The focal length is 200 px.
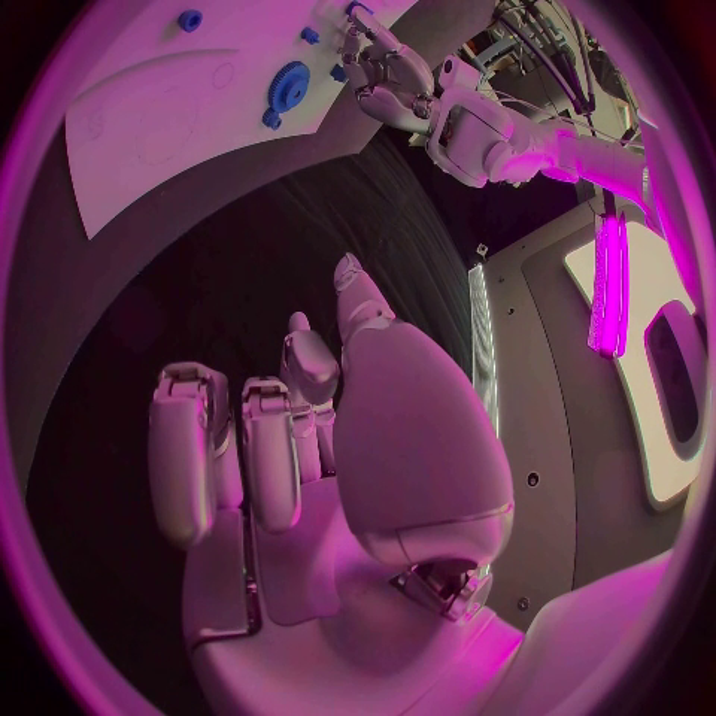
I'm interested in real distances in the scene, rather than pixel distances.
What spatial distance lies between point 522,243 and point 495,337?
138.4 centimetres

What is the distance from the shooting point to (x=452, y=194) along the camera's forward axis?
2.19m

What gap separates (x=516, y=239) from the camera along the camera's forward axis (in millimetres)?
2128

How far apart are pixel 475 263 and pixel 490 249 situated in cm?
29.8

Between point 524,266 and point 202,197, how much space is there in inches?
116.35

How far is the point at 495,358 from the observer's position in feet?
5.53

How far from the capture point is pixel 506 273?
2071 mm

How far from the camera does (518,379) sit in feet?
4.59

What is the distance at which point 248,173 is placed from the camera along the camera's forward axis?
25.8cm

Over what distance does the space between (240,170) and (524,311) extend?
7.946 feet

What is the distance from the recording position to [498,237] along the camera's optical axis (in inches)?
88.89

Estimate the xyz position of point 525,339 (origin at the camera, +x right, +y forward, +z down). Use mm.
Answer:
(1654, 1491, -139)

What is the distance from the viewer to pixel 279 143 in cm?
26.1

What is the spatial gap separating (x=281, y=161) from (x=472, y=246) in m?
3.12

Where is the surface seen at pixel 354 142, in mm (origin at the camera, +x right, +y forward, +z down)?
(8, 510, -558)

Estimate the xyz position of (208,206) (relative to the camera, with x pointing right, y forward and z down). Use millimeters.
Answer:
(-222, 230, -186)

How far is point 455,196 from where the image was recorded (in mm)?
2187
